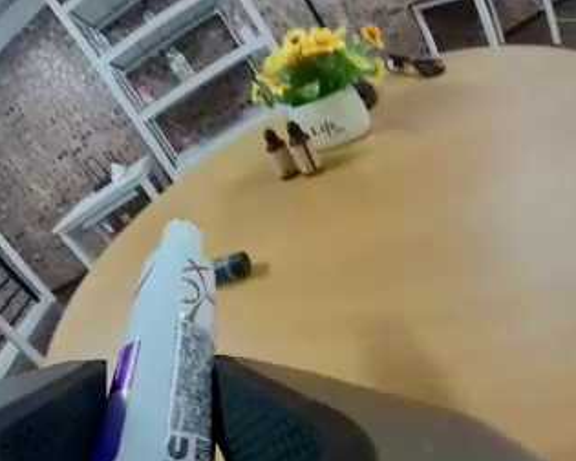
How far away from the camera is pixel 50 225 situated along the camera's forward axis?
6.823 ft

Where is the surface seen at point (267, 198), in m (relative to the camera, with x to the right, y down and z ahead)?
(-0.029, -0.048, 0.424)

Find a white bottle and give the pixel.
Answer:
(176,346)

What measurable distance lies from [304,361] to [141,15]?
2527 mm

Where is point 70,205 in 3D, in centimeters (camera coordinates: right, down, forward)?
(-204.3, -24.1, 207.2)

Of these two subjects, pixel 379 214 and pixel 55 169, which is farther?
pixel 55 169

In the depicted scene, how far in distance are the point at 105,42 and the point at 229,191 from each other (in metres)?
1.627

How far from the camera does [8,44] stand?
1262 mm

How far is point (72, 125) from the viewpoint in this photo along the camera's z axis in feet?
5.879

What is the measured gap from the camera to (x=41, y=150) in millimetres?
1768

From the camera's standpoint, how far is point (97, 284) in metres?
0.426

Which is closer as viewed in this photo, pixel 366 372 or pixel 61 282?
pixel 366 372

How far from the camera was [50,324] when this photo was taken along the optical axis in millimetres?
1925

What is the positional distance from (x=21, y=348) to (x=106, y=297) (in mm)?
1401

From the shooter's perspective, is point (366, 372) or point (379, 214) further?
point (379, 214)

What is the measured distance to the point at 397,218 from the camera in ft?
0.908

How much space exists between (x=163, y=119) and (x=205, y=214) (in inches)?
79.01

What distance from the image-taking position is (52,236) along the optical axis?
213.3 centimetres
